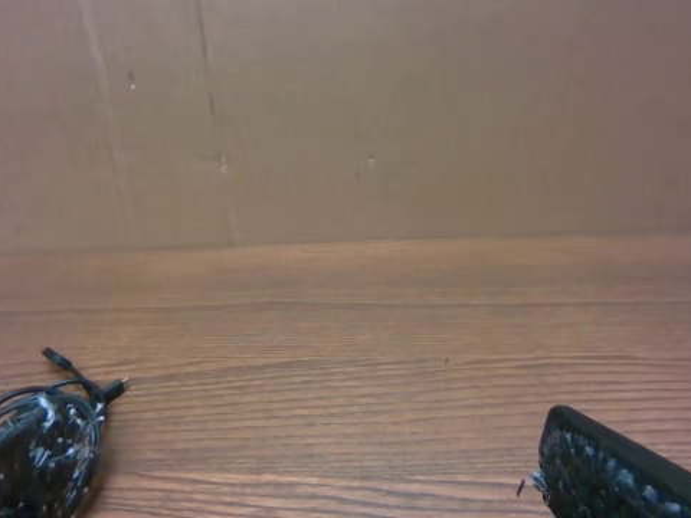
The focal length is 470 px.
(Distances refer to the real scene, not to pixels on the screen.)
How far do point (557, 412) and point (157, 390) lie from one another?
1.171 feet

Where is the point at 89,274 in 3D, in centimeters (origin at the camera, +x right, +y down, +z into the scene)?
(-33.3, 2.0, 58.6)

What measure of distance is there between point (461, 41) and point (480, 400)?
397 mm

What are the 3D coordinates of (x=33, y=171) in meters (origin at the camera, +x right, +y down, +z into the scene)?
(-0.427, -0.119, 0.609)

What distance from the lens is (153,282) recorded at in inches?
21.94

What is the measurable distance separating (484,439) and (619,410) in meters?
0.104

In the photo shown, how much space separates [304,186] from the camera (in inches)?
24.07

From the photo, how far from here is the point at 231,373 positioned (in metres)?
0.398

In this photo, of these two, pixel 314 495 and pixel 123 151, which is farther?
pixel 123 151

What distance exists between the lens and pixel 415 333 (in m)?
0.442

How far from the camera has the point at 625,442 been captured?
0.080m

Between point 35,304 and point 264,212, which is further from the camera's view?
point 264,212

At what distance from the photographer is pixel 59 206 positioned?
2.063ft

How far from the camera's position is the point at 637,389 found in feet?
1.197

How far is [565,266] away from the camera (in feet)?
1.794

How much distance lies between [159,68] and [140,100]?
47 mm

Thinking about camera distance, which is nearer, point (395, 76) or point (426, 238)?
point (395, 76)
